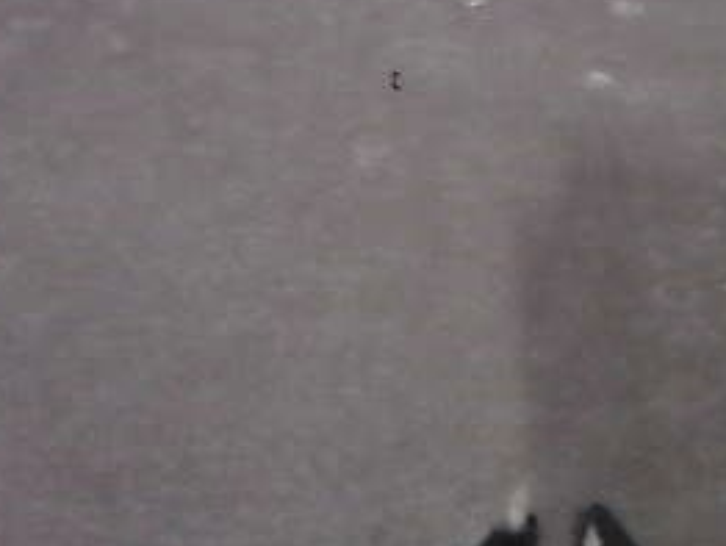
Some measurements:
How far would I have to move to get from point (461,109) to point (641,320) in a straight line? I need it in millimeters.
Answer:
130 mm
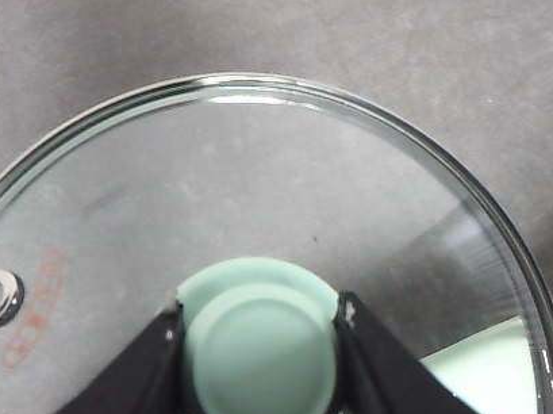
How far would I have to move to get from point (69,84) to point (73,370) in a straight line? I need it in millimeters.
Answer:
180 mm
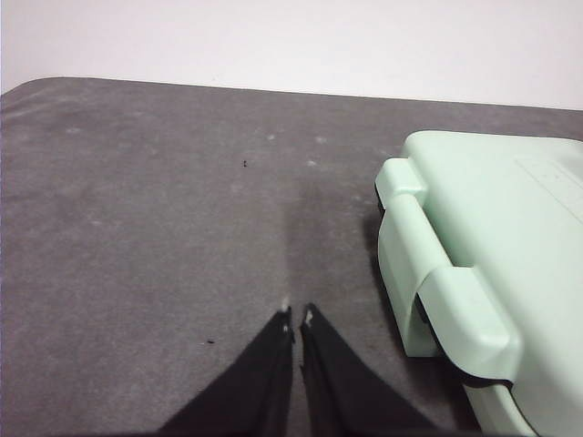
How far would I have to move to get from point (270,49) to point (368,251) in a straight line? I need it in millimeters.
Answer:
434 mm
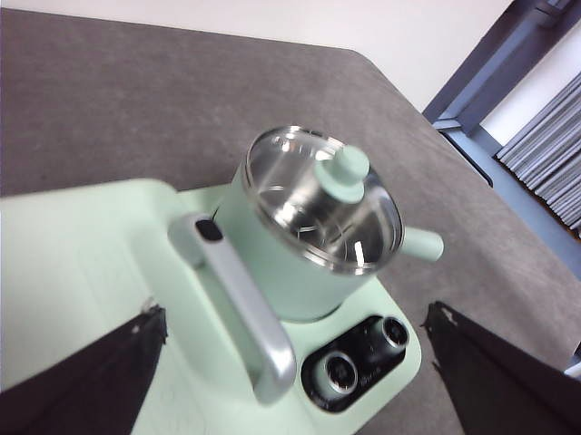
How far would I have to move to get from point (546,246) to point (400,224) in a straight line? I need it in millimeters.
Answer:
636 mm
